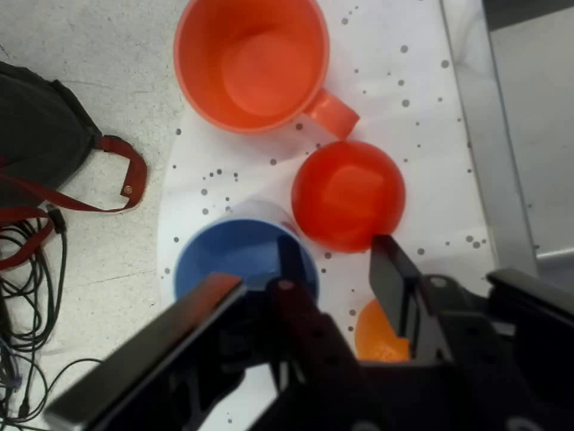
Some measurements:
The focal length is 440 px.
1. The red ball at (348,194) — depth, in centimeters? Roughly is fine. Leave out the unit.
17
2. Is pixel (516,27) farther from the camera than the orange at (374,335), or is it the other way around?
pixel (516,27)
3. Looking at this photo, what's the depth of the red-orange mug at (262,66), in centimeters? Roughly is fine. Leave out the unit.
19
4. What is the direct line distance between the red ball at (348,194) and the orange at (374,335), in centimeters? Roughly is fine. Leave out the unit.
6
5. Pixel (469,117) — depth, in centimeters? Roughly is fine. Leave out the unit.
18
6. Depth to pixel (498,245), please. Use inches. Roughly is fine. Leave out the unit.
7
